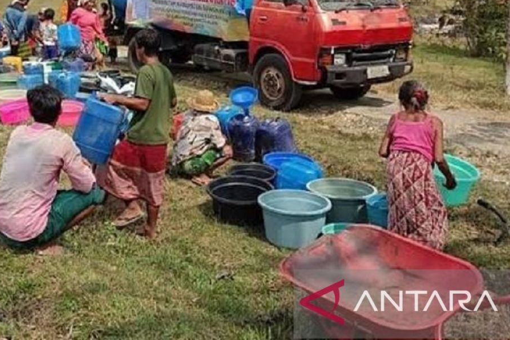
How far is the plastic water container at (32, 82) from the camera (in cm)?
967.2
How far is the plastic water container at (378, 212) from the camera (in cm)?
492.2
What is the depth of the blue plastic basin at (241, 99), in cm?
682.0
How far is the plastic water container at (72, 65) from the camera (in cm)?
1040.6
